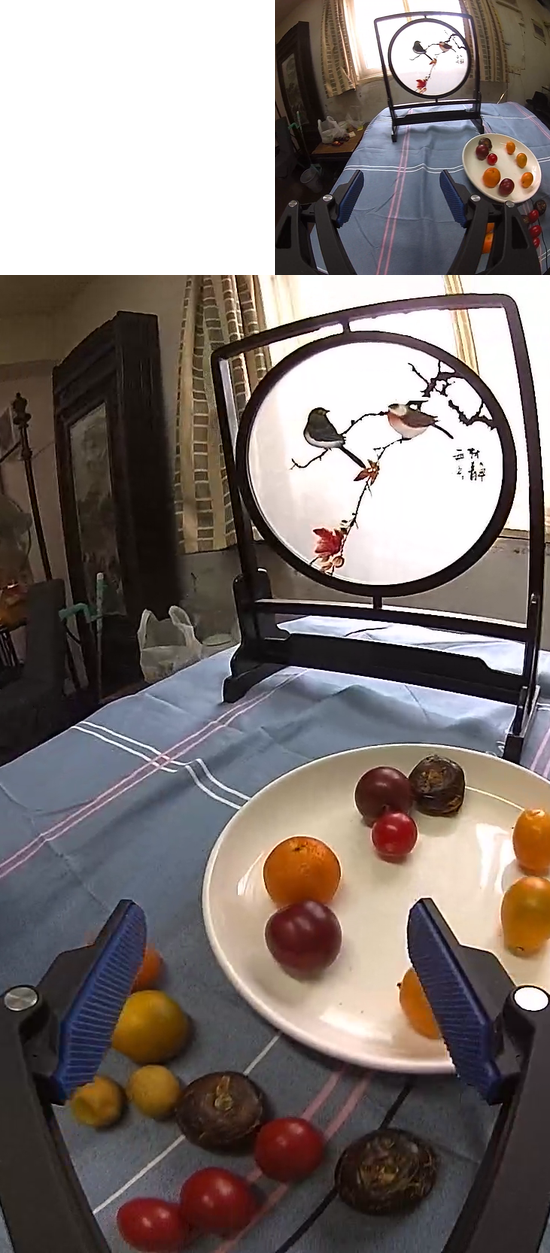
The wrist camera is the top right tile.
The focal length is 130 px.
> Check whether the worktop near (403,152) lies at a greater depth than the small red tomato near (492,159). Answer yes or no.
Yes.
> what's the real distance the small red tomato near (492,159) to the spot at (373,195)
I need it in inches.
About 12.5 inches.
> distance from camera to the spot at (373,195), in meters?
About 0.277 meters.
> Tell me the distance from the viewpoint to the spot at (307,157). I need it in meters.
About 1.312 meters.
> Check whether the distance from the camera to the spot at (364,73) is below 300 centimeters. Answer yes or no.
Yes.
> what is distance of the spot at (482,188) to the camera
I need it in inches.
About 9.9 inches.
